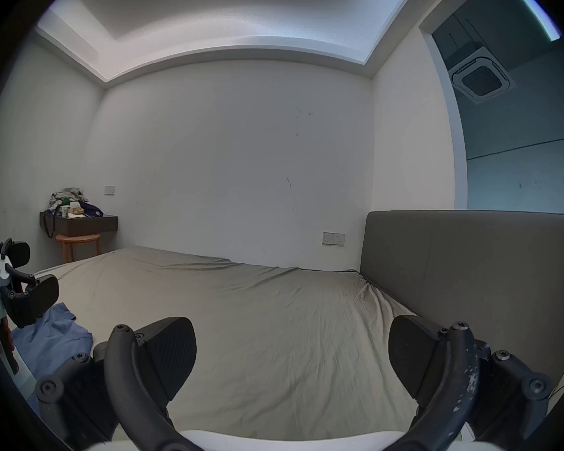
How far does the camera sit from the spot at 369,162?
approx. 54.5 inches

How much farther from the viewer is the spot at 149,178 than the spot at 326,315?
approx. 25.7 inches

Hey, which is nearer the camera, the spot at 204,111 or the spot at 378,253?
the spot at 378,253

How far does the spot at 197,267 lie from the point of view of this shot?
approx. 44.6 inches

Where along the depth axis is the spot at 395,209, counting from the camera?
approx. 41.9 inches

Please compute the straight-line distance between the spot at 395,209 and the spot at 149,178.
approx. 77.5 inches

